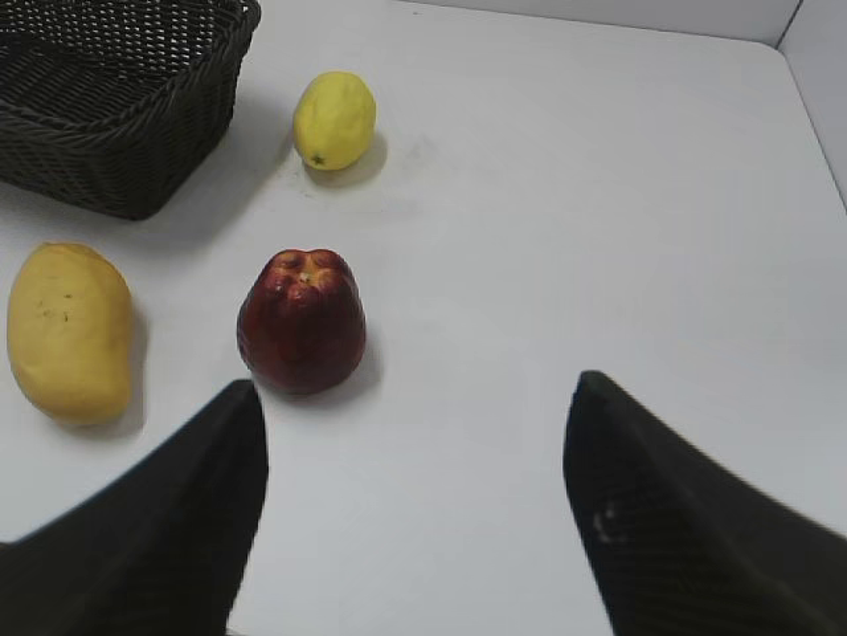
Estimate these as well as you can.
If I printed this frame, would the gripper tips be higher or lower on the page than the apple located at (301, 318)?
The gripper tips are lower in the frame.
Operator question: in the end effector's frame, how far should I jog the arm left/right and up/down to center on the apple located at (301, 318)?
It's 5.7 cm to the left and 7.5 cm down.
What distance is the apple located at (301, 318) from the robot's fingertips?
About 21.8 cm straight-line.
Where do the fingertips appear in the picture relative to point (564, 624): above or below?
The fingertips appear above point (564, 624) in the picture.
